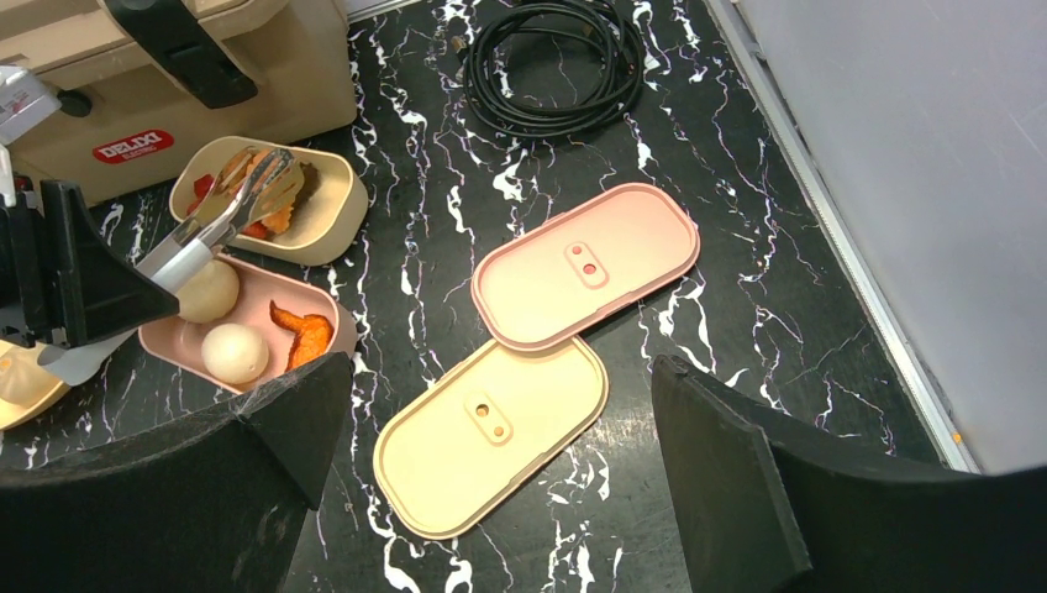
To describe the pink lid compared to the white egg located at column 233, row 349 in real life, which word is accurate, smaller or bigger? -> Bigger
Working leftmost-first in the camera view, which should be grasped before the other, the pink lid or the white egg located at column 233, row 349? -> The white egg
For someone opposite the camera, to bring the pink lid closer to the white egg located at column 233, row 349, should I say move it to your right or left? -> Right
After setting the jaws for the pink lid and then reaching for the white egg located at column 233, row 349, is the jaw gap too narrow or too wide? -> Too wide
